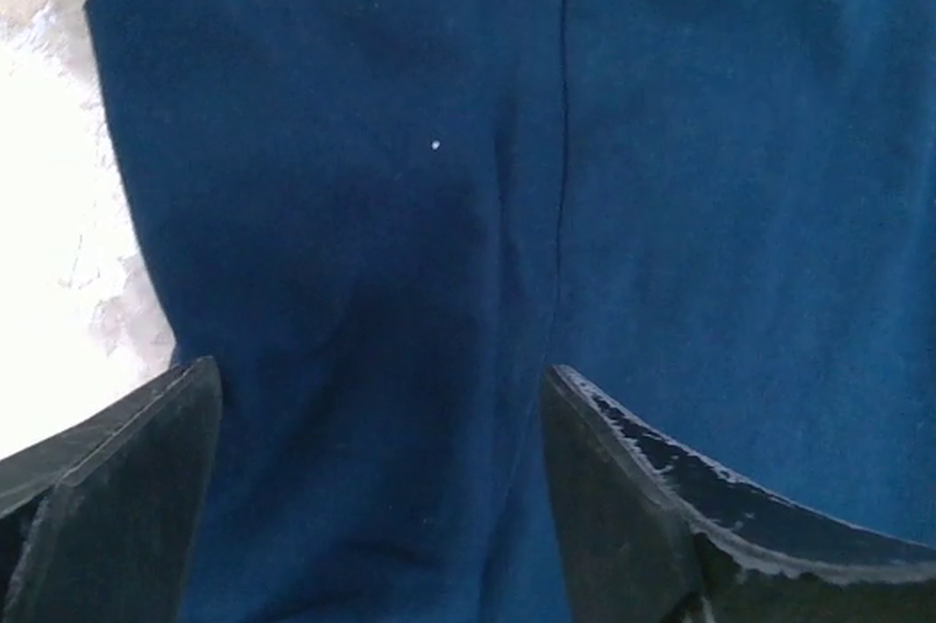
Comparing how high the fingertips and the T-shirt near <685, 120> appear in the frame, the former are lower.
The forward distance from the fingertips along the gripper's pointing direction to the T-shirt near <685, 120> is 0.076 m.
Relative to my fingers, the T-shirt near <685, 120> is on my right.
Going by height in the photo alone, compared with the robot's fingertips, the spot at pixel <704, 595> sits lower.
